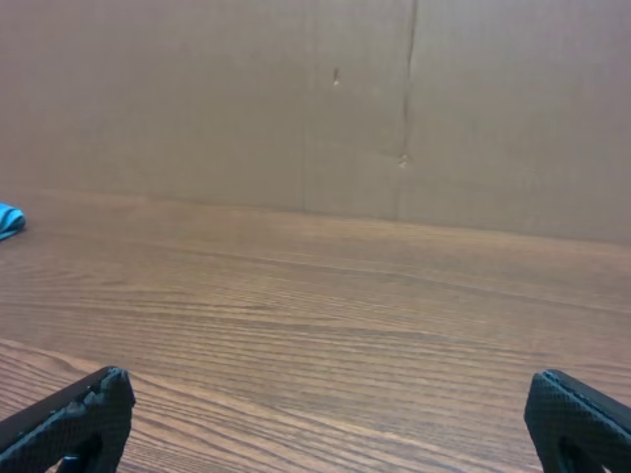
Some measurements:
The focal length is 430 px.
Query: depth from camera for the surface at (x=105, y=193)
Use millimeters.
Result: about 795 mm
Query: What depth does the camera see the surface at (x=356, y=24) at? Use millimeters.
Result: about 554 mm
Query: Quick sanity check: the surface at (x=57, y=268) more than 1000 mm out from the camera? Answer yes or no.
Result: no
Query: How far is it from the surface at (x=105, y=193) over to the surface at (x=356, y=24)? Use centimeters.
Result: about 54.0 cm
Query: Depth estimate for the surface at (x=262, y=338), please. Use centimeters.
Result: about 40.3 cm
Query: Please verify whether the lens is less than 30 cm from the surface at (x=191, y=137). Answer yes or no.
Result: no
